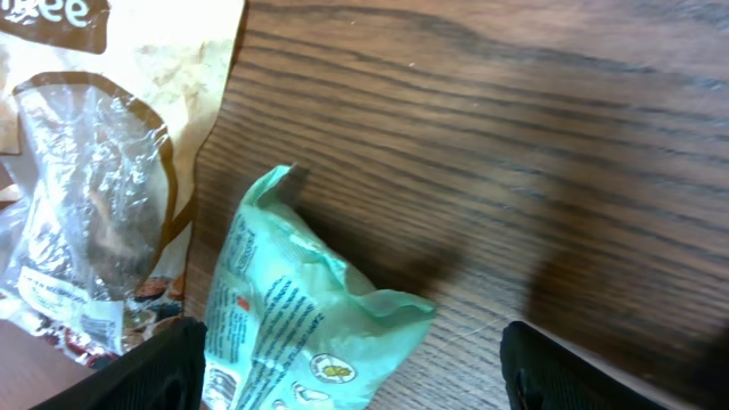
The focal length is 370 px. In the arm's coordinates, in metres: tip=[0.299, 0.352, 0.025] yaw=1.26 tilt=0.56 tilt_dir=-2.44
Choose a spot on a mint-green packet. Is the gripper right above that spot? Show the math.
Mint-green packet: at (312, 334)
Going straight down, the gripper lands at: (363, 336)
Error right in the picture ~ -0.014 m
Error up in the picture ~ -0.002 m
Picture right, in the arm's axes = (cos(yaw), sin(yaw)) = (cos(1.26), sin(1.26)) = (0.306, 0.952)
Picture up, in the arm's axes = (-sin(yaw), cos(yaw)) = (-0.952, 0.306)
Move = error right * picture right + error up * picture up = -0.014 * (0.306, 0.952) + (-0.002) * (-0.952, 0.306) = (-0.002, -0.014) m
New position = tip + move = (0.299, 0.352) + (-0.002, -0.014) = (0.297, 0.338) m
Length of the move = sqrt((-0.002)**2 + (-0.014)**2) = 0.014 m
Lined up (within 0.02 m)? 0.014 < 0.02, so yes
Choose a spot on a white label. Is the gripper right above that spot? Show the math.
White label: at (59, 300)
Going straight down, the gripper lands at: (363, 336)
Error right in the picture ~ -0.152 m
Error up in the picture ~ -0.020 m (measured parallel to the ground, though from here the point appears above the landing spot)
Picture right, in the arm's axes = (cos(yaw), sin(yaw)) = (cos(1.26), sin(1.26)) = (0.306, 0.952)
Picture up, in the arm's axes = (-sin(yaw), cos(yaw)) = (-0.952, 0.306)
Move = error right * picture right + error up * picture up = -0.152 * (0.306, 0.952) + (-0.020) * (-0.952, 0.306) = (-0.027, -0.151) m
New position = tip + move = (0.299, 0.352) + (-0.027, -0.151) = (0.272, 0.201) m
Length of the move = sqrt((-0.027)**2 + (-0.151)**2) = 0.153 m
Lined up (within 0.02 m)? 0.153 >= 0.02, so no
